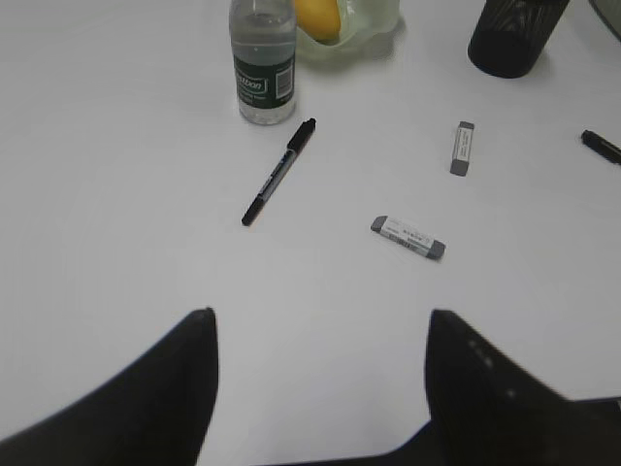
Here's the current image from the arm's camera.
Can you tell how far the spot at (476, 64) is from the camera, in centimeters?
55.5 centimetres
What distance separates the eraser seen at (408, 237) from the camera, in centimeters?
41.3 centimetres
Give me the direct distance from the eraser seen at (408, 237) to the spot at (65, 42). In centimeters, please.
43.7 centimetres
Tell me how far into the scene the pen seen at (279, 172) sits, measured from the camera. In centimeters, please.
44.7 centimetres
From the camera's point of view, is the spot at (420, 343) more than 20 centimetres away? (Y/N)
Y
